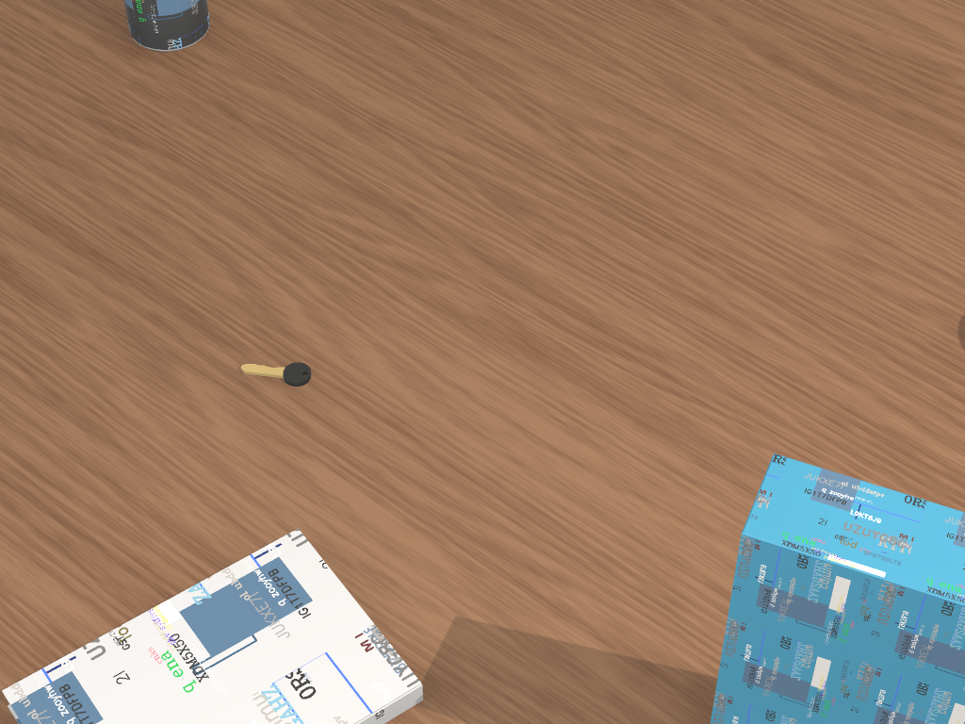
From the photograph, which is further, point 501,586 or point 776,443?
point 776,443

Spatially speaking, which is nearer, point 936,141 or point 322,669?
point 322,669

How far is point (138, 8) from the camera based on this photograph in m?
1.506

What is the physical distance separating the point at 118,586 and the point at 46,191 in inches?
14.83

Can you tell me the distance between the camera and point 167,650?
3.718ft

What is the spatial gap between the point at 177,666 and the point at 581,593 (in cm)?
25.4

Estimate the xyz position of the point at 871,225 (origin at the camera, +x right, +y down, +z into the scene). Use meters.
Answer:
(0.289, -0.101, 1.398)

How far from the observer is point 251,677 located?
3.677 ft

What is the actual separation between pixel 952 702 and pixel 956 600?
85 mm

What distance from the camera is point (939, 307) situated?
1342 millimetres

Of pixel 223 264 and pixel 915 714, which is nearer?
pixel 915 714

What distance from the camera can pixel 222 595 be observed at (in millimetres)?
1160

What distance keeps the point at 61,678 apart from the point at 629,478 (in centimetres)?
38.5

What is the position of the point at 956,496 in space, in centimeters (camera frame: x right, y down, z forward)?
(31.0, 8.8, 123.0)

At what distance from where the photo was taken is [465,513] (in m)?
1.223

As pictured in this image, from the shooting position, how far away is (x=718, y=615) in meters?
1.169

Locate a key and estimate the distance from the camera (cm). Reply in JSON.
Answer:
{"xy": [287, 372], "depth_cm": 130.0}

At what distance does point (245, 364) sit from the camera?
1306 millimetres
